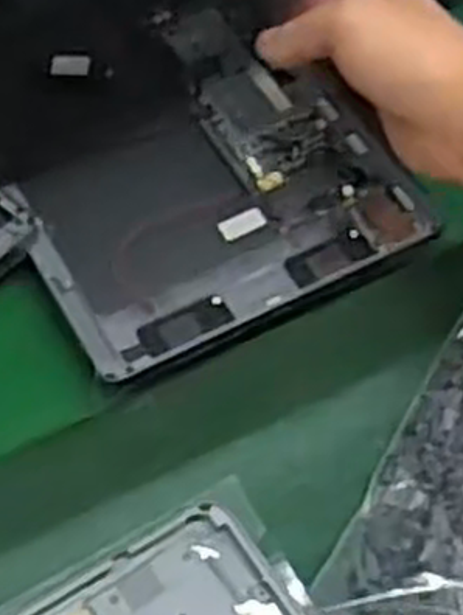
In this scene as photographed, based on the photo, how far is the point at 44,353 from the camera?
0.494 meters

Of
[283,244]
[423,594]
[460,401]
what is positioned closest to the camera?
[423,594]

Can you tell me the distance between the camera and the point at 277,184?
0.531 meters

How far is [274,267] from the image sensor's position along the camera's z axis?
506 millimetres

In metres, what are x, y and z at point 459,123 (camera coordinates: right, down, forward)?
(0.084, -0.068, 0.448)

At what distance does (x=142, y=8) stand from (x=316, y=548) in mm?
304

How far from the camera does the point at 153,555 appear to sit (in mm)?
293

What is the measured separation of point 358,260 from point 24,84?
0.190 metres

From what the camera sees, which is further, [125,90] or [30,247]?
[125,90]

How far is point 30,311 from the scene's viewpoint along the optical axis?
0.497 m

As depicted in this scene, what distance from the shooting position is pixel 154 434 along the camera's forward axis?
1.498 ft

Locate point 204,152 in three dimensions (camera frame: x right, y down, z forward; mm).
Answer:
(-13, -72, 542)

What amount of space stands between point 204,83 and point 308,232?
0.101 meters

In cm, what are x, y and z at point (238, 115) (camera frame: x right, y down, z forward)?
(0.2, -9.0, 55.4)

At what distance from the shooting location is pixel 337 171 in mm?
536

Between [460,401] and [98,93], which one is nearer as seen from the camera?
[460,401]

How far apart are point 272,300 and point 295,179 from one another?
6.7cm

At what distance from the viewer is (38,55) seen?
57.9 cm

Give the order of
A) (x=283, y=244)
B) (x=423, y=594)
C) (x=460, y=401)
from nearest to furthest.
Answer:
(x=423, y=594), (x=460, y=401), (x=283, y=244)

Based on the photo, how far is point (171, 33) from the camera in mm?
583

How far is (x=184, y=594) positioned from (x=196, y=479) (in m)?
0.159

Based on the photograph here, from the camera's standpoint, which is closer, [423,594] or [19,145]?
[423,594]

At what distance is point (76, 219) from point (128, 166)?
1.52 inches
